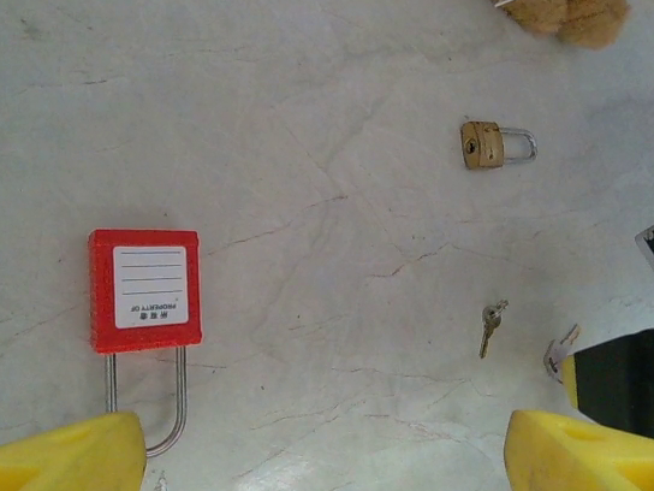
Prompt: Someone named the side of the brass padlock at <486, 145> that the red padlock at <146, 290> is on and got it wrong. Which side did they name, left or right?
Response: right

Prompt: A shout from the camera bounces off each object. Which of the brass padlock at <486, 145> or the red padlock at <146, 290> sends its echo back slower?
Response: the brass padlock

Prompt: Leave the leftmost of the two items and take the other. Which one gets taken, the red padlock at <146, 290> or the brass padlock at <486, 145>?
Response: the brass padlock

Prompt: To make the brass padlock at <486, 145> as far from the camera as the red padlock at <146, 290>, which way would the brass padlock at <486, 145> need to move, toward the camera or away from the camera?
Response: toward the camera

